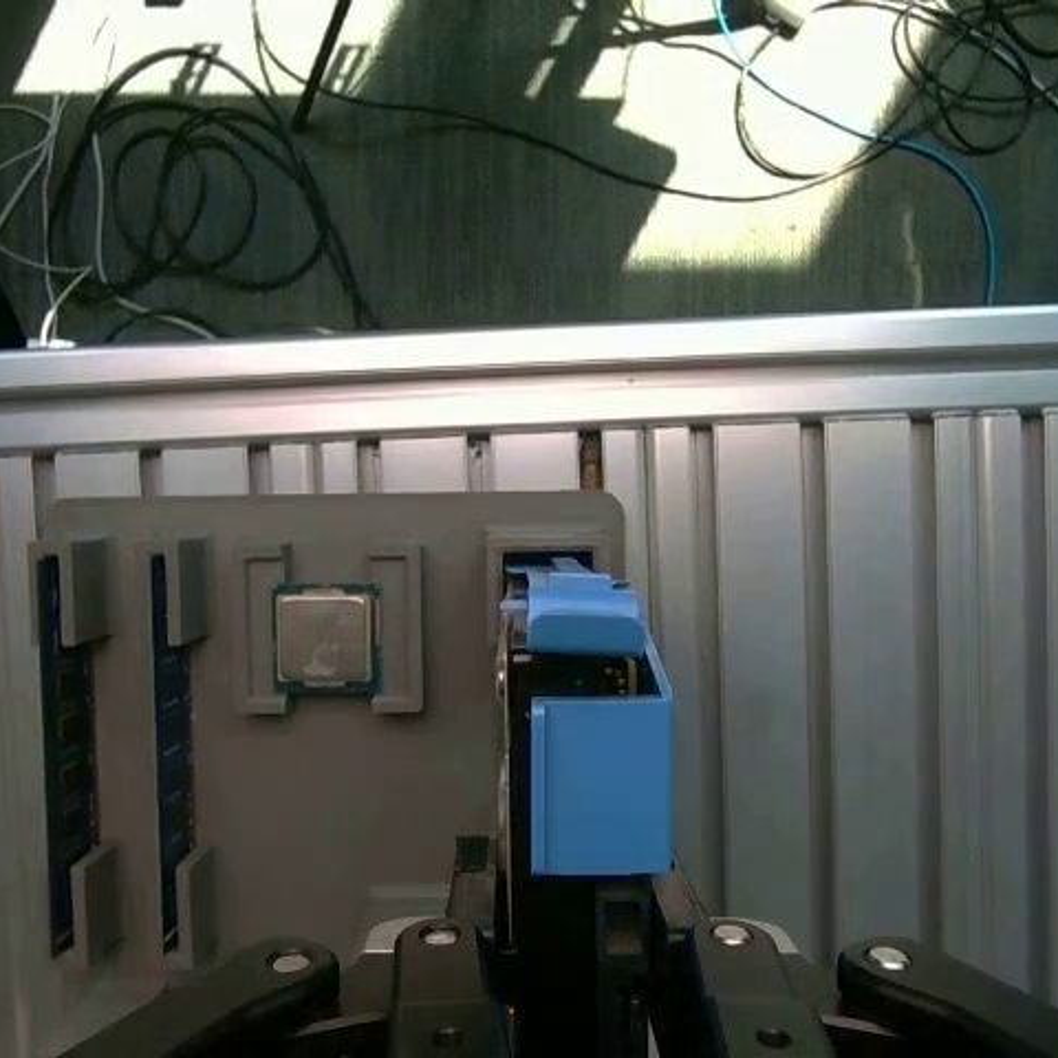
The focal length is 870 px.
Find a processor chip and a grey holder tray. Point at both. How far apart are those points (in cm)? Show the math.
Processor chip: at (325, 640), depth: about 29.5 cm
Grey holder tray: at (371, 816), depth: about 31.0 cm
Offset across the image: about 6.6 cm
Depth offset = 31.0 - 29.5 = 1.5 cm
Straight-line distance = sqrt(offset across the image^2 + depth offset^2) = sqrt(6.6^2 + 1.5^2) = 6.8 cm
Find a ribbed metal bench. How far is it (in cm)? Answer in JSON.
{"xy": [922, 662], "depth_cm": 31.6}
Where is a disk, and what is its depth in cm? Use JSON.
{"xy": [598, 739], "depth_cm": 11.6}
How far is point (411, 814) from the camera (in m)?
0.310
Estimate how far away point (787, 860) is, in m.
0.319
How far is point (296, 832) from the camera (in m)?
0.311
